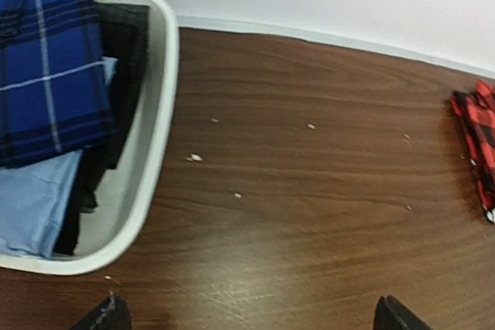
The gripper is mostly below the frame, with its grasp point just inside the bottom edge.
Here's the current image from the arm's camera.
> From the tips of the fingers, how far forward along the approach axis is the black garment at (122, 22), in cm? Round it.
Close to 26cm.
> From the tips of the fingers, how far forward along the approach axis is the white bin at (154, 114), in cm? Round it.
Close to 20cm.
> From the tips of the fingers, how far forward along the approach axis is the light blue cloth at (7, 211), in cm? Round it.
Close to 11cm.
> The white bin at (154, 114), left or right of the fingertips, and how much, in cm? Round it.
8cm to the left or so.
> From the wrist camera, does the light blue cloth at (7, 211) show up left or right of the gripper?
Left, I think.
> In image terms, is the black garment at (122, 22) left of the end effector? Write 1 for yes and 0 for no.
1
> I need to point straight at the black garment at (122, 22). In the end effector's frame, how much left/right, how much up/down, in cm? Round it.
Shift 12cm to the left and 7cm up.
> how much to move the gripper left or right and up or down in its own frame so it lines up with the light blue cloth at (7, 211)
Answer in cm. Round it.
Move 18cm to the left and 5cm down.
